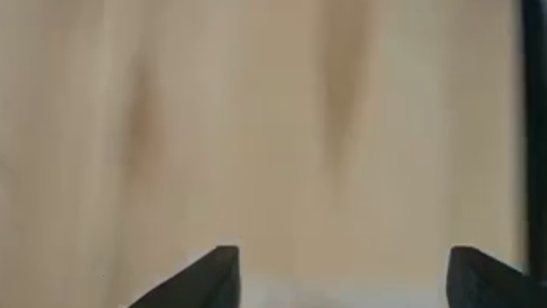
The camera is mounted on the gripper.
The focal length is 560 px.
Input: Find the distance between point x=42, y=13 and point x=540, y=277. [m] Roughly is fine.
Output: Just about 0.30 m.
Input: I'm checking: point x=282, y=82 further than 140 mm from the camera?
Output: Yes.
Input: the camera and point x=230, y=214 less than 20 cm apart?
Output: No.
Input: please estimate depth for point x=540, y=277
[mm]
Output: Roughly 318 mm from the viewpoint.
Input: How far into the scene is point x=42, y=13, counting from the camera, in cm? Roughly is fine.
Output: Close to 26 cm.
